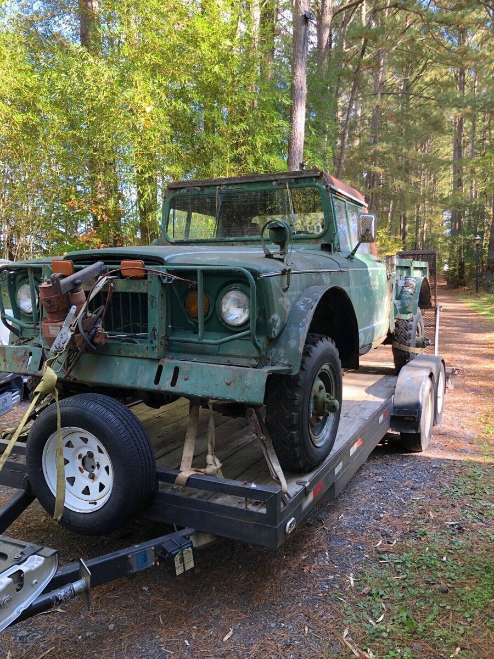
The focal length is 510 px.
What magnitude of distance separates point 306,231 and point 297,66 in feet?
23.1

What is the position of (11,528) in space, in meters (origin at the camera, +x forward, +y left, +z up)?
(3.39, 1.57, -1.32)

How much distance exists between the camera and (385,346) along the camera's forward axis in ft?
38.8

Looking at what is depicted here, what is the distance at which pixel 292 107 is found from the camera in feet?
31.9

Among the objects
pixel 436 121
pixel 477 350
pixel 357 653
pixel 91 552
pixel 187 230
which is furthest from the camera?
pixel 436 121

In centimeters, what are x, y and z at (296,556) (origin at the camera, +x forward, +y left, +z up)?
(304, -29, -135)

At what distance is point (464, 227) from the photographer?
96.6 ft

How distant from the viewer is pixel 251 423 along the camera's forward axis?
8.41ft

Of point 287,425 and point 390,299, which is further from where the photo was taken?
point 390,299

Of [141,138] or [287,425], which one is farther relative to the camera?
[141,138]

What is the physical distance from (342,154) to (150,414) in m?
13.7

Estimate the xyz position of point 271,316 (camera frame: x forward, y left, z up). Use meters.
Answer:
(2.57, -0.13, 0.07)

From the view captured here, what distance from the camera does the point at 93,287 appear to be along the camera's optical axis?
2.65m

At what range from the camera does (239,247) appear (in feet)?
12.5

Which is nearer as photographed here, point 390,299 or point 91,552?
point 91,552

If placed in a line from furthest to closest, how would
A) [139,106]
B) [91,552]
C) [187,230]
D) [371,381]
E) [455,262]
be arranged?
1. [455,262]
2. [139,106]
3. [371,381]
4. [187,230]
5. [91,552]

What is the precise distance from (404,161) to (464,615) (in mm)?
28812

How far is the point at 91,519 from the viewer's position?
2.43 m

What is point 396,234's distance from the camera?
115ft

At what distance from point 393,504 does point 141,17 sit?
8367 mm

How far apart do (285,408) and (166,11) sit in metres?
7.96

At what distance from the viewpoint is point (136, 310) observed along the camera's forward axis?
2.86m

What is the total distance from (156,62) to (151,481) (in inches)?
299
